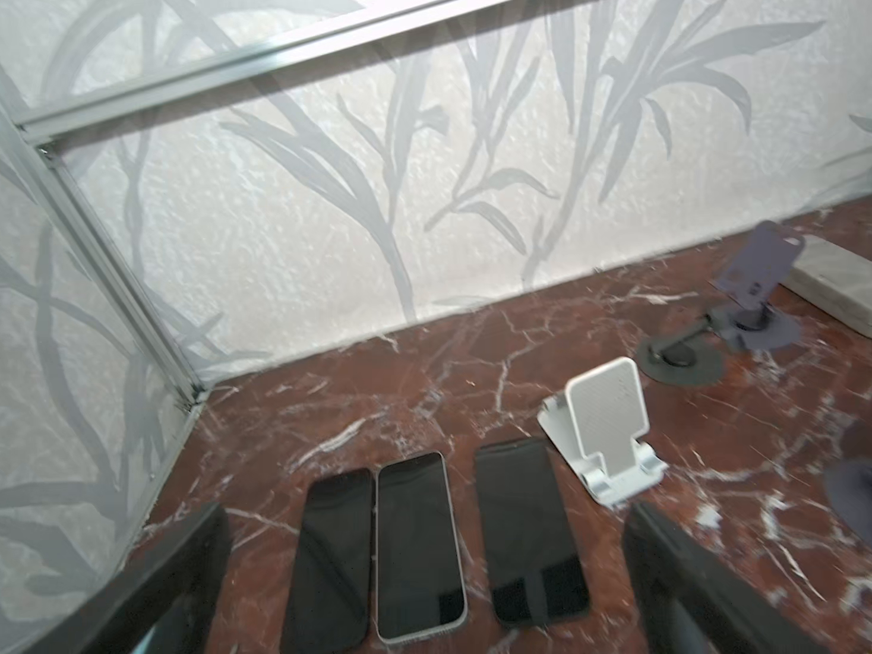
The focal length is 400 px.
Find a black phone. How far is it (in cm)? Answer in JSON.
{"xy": [537, 583], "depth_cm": 30.0}
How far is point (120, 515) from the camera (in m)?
0.509
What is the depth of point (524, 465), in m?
0.378
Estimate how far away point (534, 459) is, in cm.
38.2
